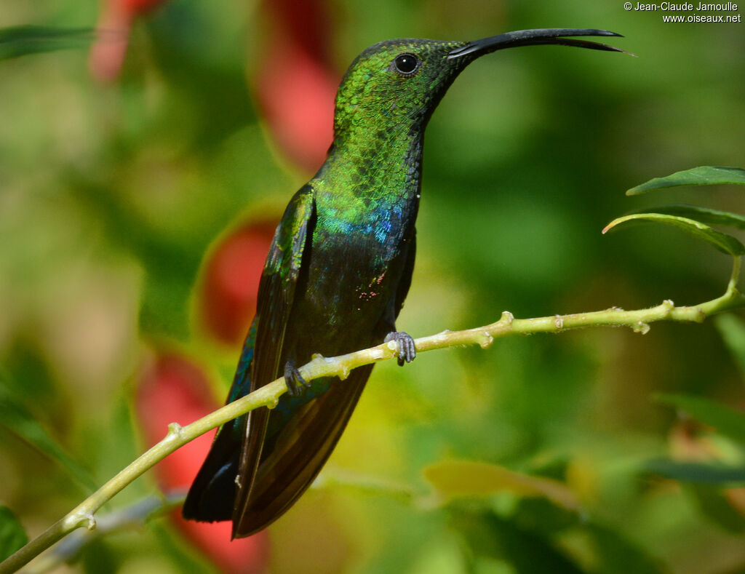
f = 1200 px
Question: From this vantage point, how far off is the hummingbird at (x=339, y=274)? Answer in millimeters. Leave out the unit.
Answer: 211

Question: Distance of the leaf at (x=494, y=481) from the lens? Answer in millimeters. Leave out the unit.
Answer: 207

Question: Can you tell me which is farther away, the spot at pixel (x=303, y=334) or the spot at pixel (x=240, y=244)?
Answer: spot at pixel (x=240, y=244)

